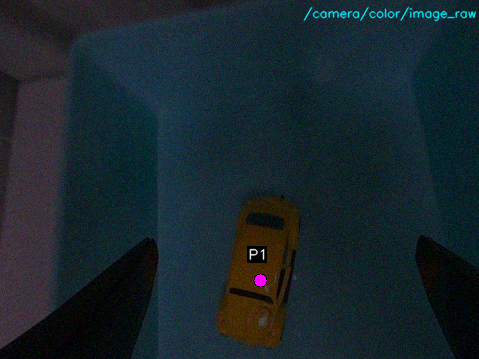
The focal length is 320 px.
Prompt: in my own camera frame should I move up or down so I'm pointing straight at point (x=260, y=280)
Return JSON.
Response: {"value": "down"}

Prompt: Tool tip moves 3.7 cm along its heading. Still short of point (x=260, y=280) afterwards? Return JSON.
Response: {"value": true}

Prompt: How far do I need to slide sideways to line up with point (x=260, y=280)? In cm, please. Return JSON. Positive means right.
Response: {"right_cm": -0.4}

